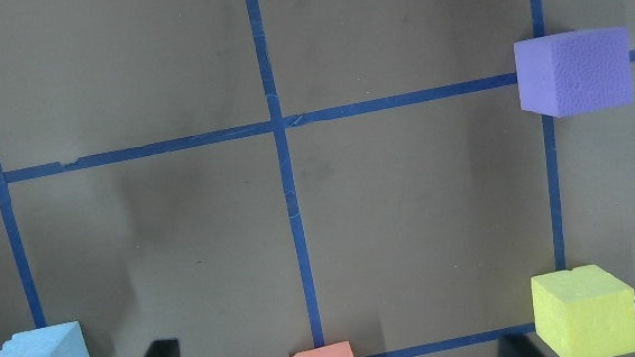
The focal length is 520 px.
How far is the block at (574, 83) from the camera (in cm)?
39.0
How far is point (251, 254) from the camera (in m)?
0.472
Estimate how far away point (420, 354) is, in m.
0.499
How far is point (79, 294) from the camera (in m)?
0.472
